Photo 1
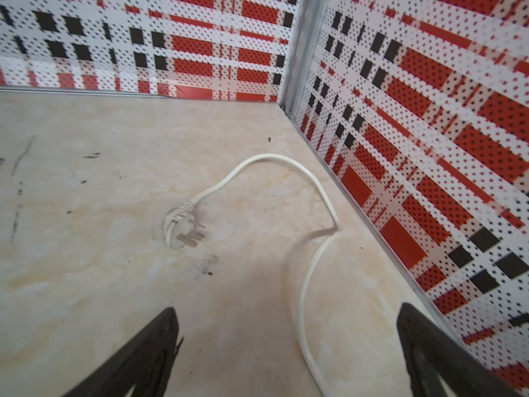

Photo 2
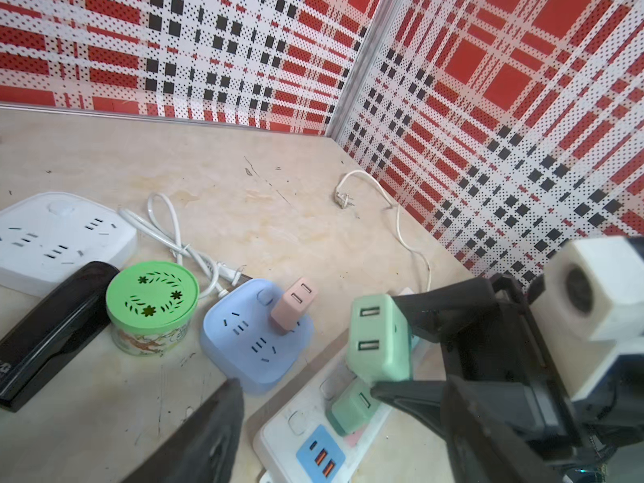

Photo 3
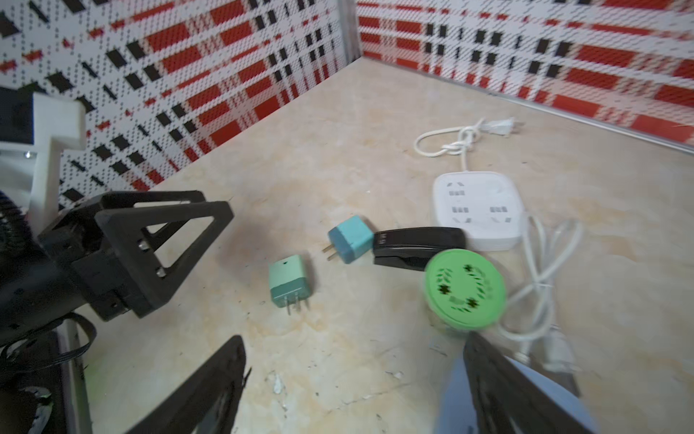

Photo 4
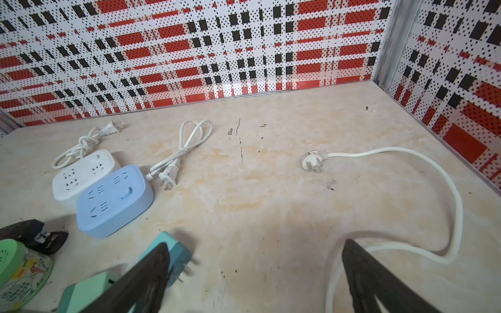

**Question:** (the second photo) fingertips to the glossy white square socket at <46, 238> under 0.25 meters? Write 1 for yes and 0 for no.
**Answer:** 0

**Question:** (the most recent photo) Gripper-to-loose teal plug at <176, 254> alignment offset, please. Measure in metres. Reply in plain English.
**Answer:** 0.088 meters left and 0.104 meters down in the gripper's own frame.

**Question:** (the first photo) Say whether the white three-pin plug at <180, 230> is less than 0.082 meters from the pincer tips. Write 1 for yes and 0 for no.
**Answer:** 0

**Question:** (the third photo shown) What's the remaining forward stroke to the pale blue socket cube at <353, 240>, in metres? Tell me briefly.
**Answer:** 0.184 meters from the fingertips.

